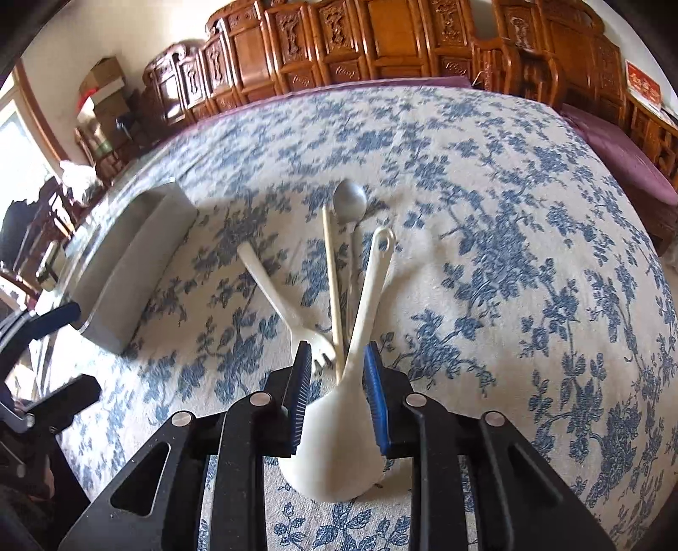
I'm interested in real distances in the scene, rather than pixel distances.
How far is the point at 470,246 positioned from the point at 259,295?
0.159 meters

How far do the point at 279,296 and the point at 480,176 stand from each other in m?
0.216

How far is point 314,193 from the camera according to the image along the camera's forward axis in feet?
0.798

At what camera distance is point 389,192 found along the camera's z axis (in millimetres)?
221

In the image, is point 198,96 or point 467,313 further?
point 198,96

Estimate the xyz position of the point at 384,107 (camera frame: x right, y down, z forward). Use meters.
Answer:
(0.077, -0.293, 0.352)

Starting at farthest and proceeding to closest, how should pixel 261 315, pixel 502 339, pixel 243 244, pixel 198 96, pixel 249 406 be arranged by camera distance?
pixel 198 96
pixel 243 244
pixel 261 315
pixel 502 339
pixel 249 406

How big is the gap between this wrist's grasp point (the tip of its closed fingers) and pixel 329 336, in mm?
31

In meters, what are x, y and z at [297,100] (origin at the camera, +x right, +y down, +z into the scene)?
(-0.092, -0.426, 0.483)

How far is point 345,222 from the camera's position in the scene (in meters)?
0.211

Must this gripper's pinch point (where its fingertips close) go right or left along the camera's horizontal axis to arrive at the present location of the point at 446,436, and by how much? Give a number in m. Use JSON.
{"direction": "right", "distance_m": 0.028}

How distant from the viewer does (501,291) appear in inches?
5.75

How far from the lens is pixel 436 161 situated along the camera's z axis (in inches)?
9.30

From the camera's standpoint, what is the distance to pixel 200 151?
0.445 m

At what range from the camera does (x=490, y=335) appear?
134 mm

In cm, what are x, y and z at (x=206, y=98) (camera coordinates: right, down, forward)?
(-77.2, -109.8, 109.3)

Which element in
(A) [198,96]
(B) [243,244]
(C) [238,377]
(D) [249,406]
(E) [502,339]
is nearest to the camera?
(D) [249,406]

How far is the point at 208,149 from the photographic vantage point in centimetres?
43.1

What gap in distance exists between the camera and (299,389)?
3.29 inches

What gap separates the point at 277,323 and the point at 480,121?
376mm

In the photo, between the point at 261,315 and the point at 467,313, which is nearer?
the point at 467,313

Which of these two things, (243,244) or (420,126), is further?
(420,126)

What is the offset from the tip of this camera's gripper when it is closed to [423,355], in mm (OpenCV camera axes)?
(48, 3, 9)

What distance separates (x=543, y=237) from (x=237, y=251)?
0.264 m

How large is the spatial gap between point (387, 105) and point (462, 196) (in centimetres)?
27.2

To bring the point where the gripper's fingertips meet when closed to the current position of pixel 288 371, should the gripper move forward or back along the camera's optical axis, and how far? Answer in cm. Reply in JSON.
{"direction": "back", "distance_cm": 3.7}

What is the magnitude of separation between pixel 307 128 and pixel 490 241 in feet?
1.068
